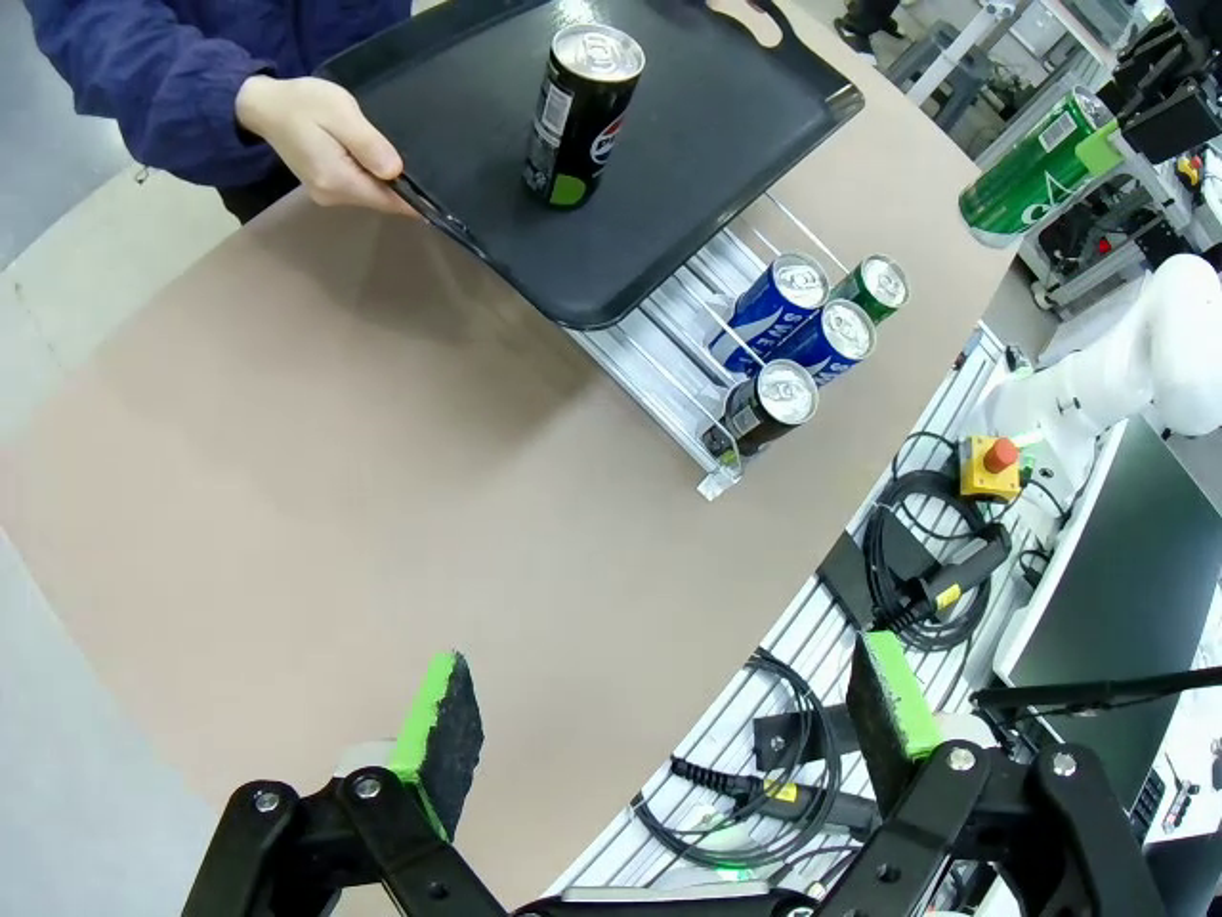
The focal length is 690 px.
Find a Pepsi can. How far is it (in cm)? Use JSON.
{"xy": [787, 295], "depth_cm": 50.8}
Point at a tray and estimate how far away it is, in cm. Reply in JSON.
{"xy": [728, 113], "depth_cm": 52.1}
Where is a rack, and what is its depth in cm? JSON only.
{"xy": [655, 352], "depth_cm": 61.5}
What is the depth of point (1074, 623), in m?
0.79
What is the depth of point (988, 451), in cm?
81.0
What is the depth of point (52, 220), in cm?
131.1
